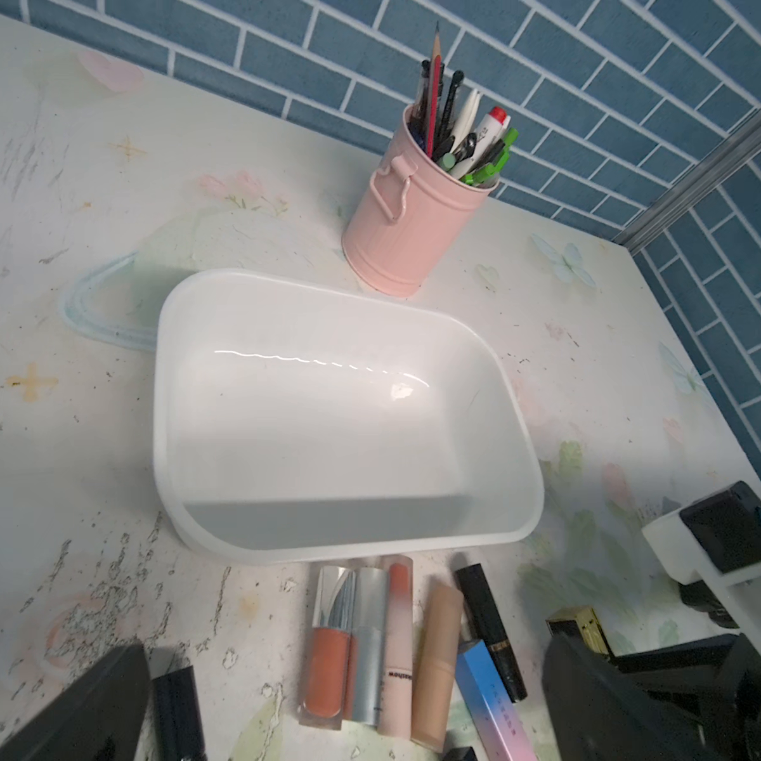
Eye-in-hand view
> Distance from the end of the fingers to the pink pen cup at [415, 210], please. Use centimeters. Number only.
32.2
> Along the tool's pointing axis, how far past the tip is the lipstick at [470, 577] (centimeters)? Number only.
15.0
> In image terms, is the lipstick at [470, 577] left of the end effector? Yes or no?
no
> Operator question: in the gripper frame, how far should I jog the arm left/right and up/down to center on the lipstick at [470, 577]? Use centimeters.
right 8.7 and down 14.3
